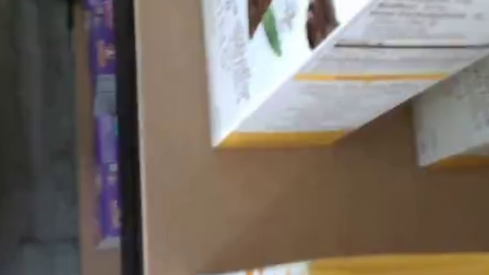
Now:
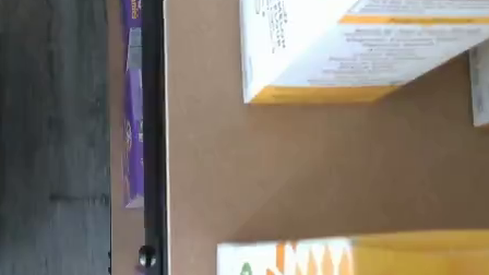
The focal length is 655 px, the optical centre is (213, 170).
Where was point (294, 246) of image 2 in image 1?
[260, 272]
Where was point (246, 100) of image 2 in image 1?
[213, 145]
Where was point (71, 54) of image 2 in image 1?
[39, 99]
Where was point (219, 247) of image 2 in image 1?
out of view
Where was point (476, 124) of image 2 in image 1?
[420, 165]
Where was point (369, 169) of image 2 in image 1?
[327, 205]
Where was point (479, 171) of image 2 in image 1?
[426, 205]
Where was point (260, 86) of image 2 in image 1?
[226, 132]
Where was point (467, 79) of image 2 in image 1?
[412, 122]
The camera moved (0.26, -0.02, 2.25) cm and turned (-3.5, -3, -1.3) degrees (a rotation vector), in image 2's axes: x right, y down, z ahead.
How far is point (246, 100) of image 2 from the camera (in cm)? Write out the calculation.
Same point in image 1: (213, 145)
Lens distortion: small
Without the rotation = (213, 145) rotated by (3.5, 3, 1.3) degrees = (248, 105)
Parallax in y = 105 − 100 = 5 px, too small to triangulate
Estimated depth ≈ 25.0 cm
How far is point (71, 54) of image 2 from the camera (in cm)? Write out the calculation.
Same point in image 1: (39, 99)
Lens distortion: small
Without the rotation = (39, 99) rotated by (3.5, 3, 1.3) degrees = (76, 56)
Parallax in x = 76 − 71 = 5 px, too small to triangulate
Estimated depth ≈ 97.7 cm
